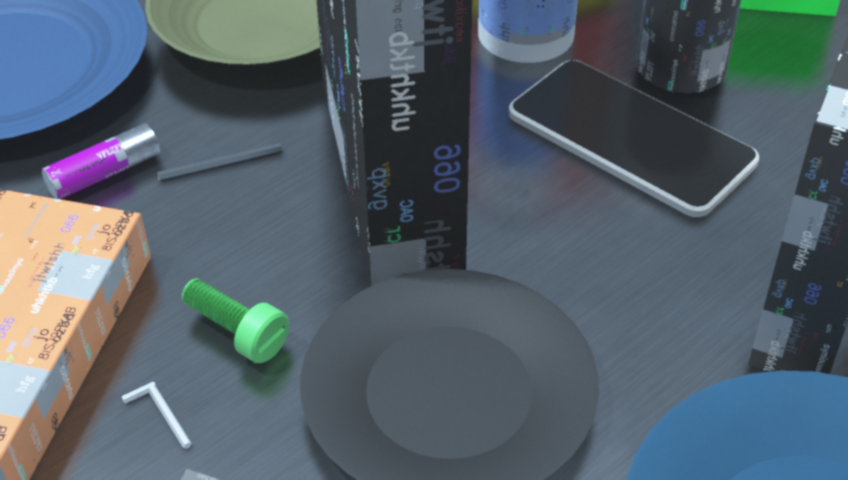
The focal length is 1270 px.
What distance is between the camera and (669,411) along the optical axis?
0.638 metres

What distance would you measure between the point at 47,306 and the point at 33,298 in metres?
0.010

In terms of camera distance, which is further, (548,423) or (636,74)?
(636,74)

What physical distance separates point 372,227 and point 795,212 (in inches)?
8.67

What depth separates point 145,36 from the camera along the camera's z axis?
86.5 cm

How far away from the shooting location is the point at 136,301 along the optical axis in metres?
0.721

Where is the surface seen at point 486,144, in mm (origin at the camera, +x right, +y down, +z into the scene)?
(40, -61, 813)

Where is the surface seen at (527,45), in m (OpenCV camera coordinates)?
(0.070, -0.132, 0.862)

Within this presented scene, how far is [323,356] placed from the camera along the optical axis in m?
0.675

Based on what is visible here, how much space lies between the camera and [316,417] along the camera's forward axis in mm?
646

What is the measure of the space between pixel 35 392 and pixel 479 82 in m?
0.370

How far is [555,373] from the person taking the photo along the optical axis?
669mm

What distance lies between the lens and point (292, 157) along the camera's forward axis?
0.806m

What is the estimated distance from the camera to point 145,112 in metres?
0.838

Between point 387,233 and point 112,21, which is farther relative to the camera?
point 112,21

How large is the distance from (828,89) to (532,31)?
305mm

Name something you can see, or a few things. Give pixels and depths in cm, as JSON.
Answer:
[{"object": "phone", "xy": [635, 137], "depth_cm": 80.4}]
